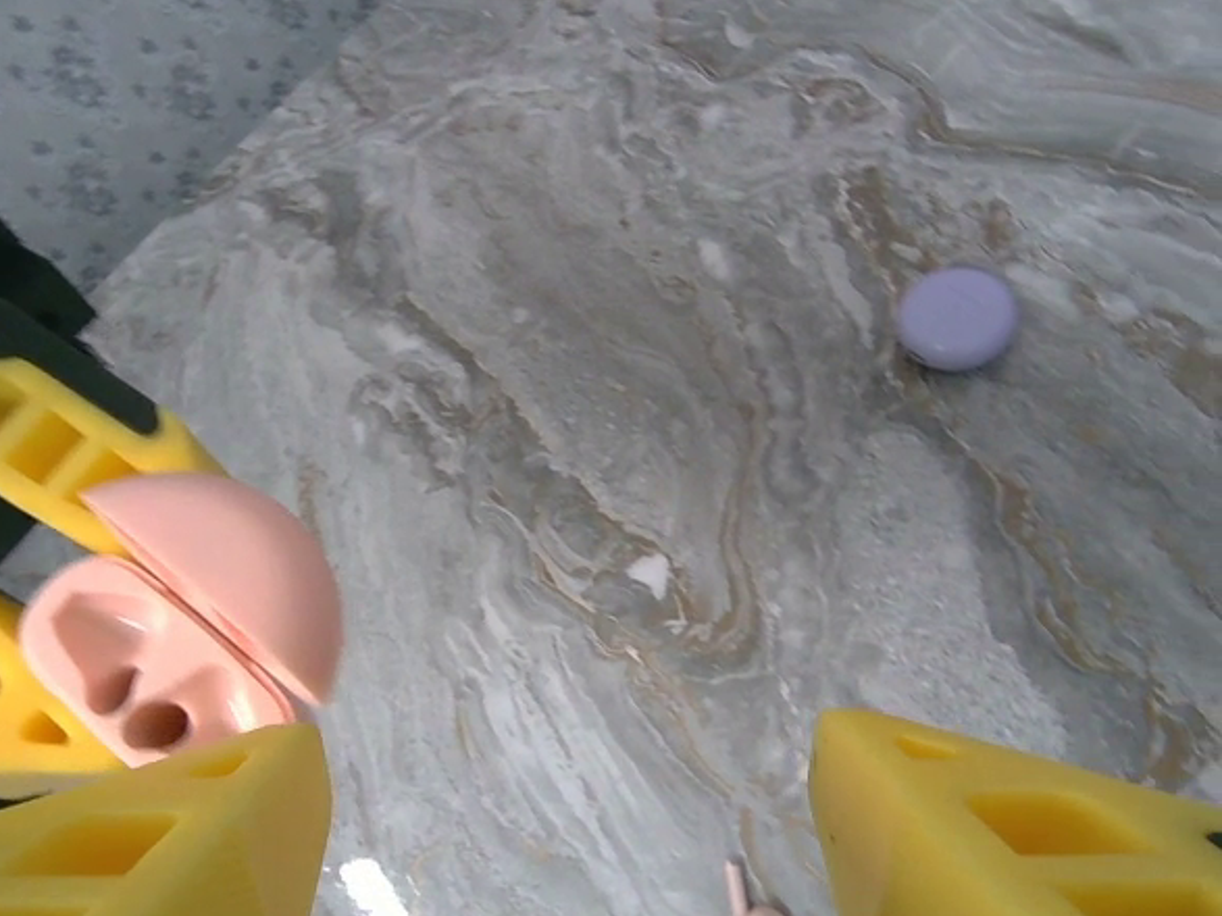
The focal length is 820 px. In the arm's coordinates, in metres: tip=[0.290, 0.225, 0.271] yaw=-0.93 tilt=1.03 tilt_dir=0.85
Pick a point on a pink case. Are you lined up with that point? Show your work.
Pink case: pixel (177, 648)
Where the gripper would land if lowered straight down: (795, 882)
Offset right in the image ≈ -0.059 m
Offset up in the image ≈ 0.018 m
Image right, in the arm's axes = (cos(yaw), sin(yaw)) = (cos(-0.93), sin(-0.93)) = (0.598, -0.802)
Image up, in the arm's axes = (-sin(yaw), cos(yaw)) = (0.802, 0.598)
Move = offset right × image right + offset up × image up = -0.059 × (0.598, -0.802) + 0.018 × (0.802, 0.598) = (-0.021, 0.058) m
Goal = tip + move = (0.290, 0.225) + (-0.021, 0.058) = (0.269, 0.283) m
Length of the move = √((-0.021)² + 0.058²) = 0.062 m
Lined up (within 0.02 m)? 0.062 ≥ 0.02, so no
